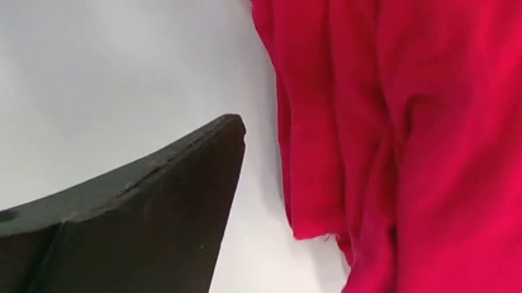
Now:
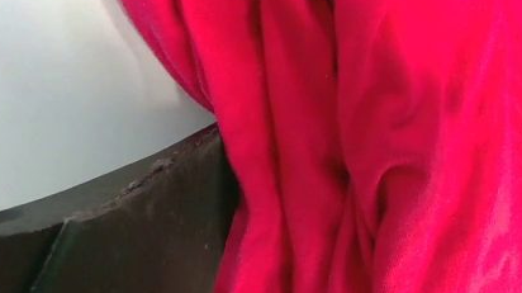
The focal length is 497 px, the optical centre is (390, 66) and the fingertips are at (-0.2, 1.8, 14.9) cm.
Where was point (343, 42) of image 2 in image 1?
out of view
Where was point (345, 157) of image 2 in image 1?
[382, 87]
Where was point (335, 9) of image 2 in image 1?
out of view
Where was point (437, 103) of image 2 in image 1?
[466, 51]
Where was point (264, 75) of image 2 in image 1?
[327, 15]
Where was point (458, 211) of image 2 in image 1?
[487, 147]
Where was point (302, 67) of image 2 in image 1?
[353, 11]
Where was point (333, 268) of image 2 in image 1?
[372, 173]
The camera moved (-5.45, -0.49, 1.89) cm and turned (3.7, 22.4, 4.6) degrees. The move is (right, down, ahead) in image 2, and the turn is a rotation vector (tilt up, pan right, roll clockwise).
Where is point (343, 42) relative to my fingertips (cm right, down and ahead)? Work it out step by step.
In image 1: out of view, so can't triangulate
Depth ≈ 13.4 cm
Right of the camera = (x − centre x) × depth / focal length = (343 − 390) × 13.4 / 497 = -1.3 cm
Down from the camera = (y − centre y) × depth / focal length = (42 − 66) × 13.4 / 497 = -0.6 cm
From the fingertips = (right, down, depth) − fingertips = (-1.3, -0.6, 13.4) − (-0.2, 1.8, 14.9) = (-1.1, -2.4, -1.5) cm
Between the fingers? no
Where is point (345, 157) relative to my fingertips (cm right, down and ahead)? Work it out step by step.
In image 1: (382, 87)
Lens distortion: small
Corrected for the turn = (382, 87) rotated by (-3.7, -22.4, -4.6) degrees = (179, 132)
Disparity in x = 179 − 345 = -166 px
Pixels from centre = 179 − 390 = -211 px
Depth = (focal length × move right − pixels from centre × move ahead) / disparity = (497 × (-5.45) − (-211) × 1.89) / (-166) = (-2708.65 − (-398.79)) / (-166) = -2309.86 / (-166) = 13.9 cm
Right of the camera = (x − centre x) × depth / focal length = (345 − 390) × 13.9 / 497 = -1.3 cm
Down from the camera = (y − centre y) × depth / focal length = (157 − 66) × 13.9 / 497 = 2.5 cm
From the fingertips = (right, down, depth) − fingertips = (-1.3, 2.5, 13.9) − (-0.2, 1.8, 14.9) = (-1.1, 0.7, -1.0) cm
Between the fingers? yes
